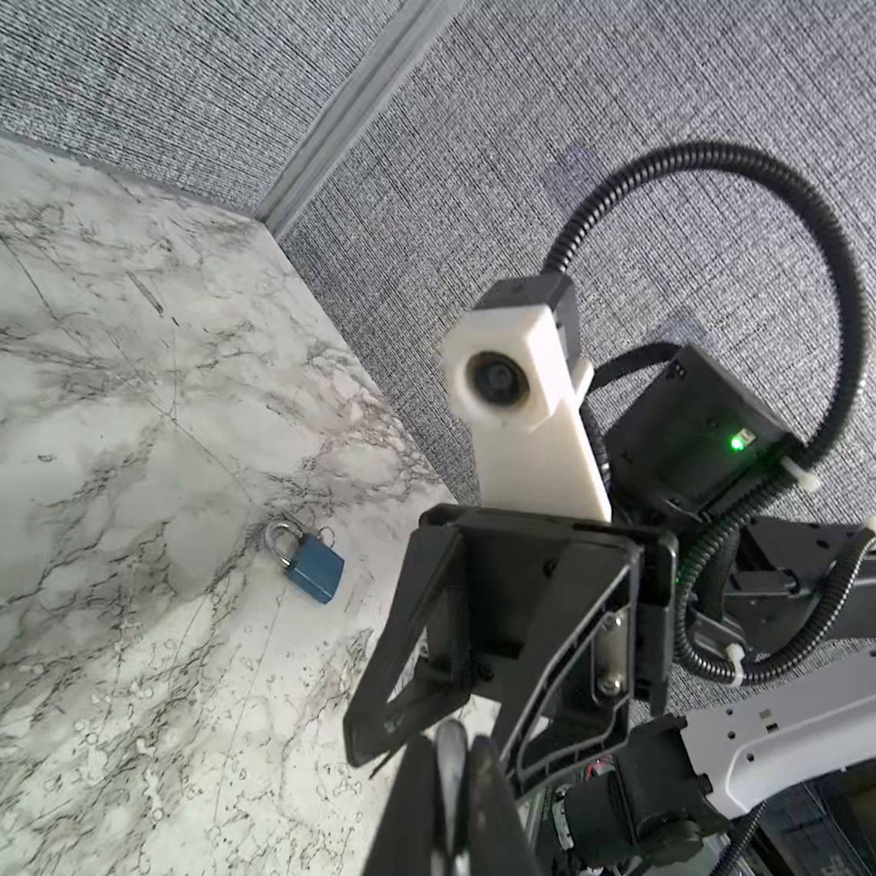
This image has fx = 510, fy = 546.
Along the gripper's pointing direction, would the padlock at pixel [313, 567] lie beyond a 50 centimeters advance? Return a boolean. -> False
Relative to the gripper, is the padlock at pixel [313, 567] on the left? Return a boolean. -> True
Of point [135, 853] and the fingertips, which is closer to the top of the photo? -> The fingertips
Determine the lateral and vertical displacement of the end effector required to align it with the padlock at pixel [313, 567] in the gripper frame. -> Left: 10.0 centimeters and down: 15.7 centimeters
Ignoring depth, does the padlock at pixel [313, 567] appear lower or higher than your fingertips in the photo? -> Higher
